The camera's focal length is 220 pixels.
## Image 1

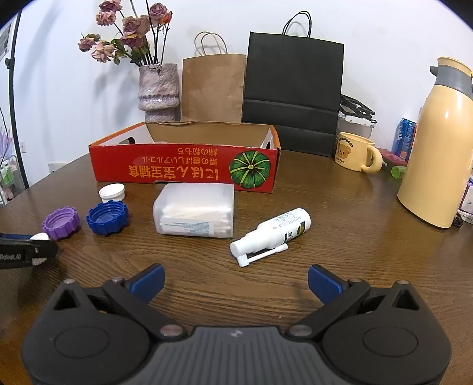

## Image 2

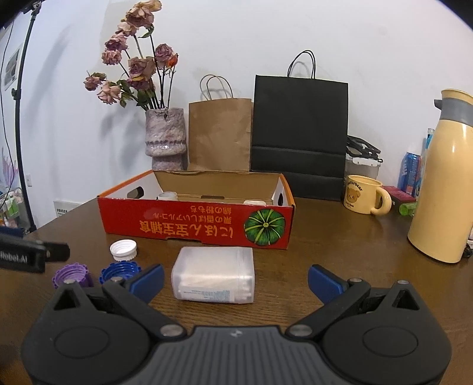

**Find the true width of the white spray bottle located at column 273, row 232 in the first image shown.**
3.4 centimetres

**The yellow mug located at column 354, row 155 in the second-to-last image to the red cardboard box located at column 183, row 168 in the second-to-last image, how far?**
38.3 centimetres

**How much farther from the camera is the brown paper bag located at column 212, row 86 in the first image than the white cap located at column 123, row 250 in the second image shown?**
27.6 centimetres

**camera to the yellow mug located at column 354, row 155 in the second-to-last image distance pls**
44.9 centimetres

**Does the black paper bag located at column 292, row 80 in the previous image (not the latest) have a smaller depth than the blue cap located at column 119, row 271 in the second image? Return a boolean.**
false

